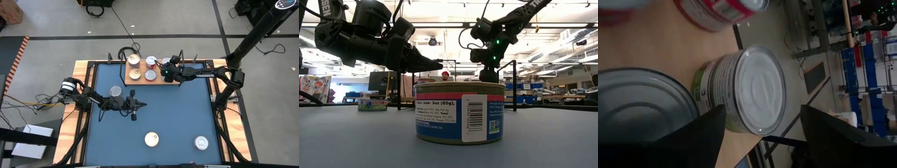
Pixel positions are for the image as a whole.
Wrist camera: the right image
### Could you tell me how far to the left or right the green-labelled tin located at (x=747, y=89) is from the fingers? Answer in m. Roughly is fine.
0.01 m to the left

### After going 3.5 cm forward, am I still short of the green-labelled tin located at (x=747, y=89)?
no

